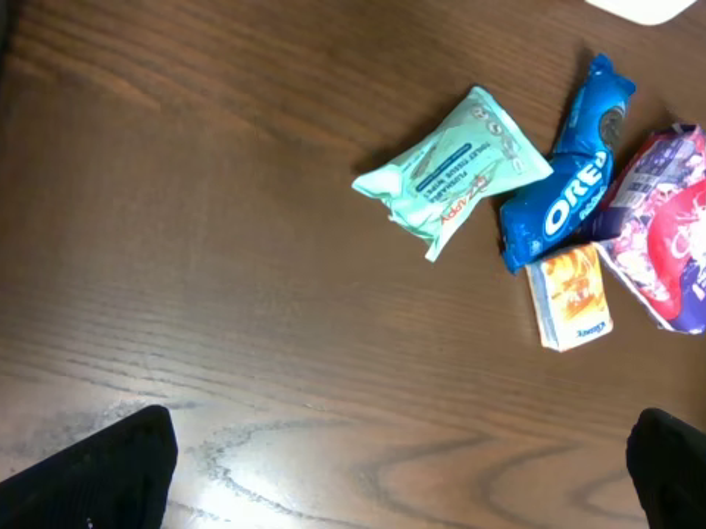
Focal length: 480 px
1. Camera distance of the surface at (x=261, y=34)?
12.8 inches
2. Find out if the surface at (x=91, y=401) is farther than 9 inches from the camera
(Y/N)
Y
3. Does the camera see the surface at (x=330, y=56) at a greater distance than the surface at (x=684, y=388)? (Y/N)
N
4. Report the depth value at the surface at (x=347, y=409).
13.7 inches
